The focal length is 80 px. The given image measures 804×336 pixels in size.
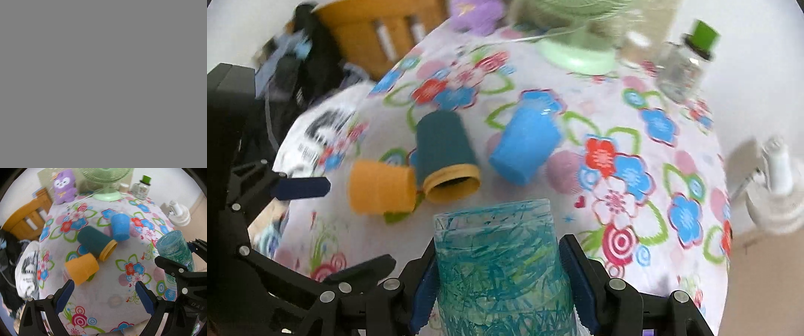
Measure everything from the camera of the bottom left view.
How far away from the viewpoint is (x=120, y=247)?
0.840ft

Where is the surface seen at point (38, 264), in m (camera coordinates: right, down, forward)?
(-0.247, 0.024, 0.224)

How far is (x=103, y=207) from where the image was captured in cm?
32.4

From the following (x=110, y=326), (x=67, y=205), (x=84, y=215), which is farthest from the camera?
(x=67, y=205)

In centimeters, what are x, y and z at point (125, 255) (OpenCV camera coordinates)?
(6.6, -0.9, 24.8)

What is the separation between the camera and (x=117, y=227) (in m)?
0.222

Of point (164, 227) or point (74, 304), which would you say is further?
point (164, 227)

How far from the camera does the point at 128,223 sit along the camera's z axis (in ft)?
0.752

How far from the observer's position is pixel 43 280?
208mm

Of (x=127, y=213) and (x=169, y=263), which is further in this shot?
(x=127, y=213)

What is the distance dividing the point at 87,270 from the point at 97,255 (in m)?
0.047

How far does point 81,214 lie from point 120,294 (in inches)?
13.65

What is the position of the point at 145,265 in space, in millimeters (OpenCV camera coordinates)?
(138, 24, 239)

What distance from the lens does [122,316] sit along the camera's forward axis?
18.5 cm

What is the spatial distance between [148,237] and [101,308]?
30.2cm

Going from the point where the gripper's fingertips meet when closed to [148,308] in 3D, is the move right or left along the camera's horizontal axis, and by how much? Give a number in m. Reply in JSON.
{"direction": "right", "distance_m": 0.049}

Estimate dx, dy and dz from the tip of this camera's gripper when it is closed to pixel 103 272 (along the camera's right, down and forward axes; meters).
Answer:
(-0.003, 0.008, 0.097)

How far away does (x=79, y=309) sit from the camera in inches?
7.44

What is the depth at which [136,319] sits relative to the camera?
0.586 ft

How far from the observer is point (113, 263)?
238 millimetres

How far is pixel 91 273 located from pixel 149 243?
23.4cm

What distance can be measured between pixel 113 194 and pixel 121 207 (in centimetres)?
12.0

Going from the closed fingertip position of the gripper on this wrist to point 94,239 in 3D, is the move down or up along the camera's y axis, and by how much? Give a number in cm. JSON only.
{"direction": "up", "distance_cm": 8.2}

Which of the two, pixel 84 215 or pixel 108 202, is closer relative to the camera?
pixel 84 215

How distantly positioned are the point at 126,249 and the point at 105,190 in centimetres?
36.8

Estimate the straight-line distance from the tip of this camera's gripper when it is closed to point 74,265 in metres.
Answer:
0.079

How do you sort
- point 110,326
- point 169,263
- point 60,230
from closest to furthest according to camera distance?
point 169,263
point 110,326
point 60,230
